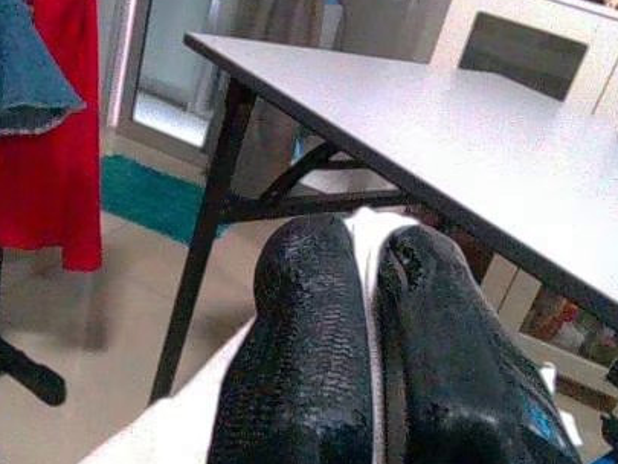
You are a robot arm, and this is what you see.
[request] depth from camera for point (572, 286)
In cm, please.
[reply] 43.7 cm.
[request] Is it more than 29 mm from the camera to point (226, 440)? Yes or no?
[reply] Yes.
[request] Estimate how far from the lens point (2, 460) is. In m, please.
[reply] 0.932 m.
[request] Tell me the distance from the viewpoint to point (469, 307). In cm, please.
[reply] 7.0 cm.
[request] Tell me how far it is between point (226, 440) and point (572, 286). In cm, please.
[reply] 42.2 cm.
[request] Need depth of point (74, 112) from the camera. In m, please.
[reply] 0.831 m.
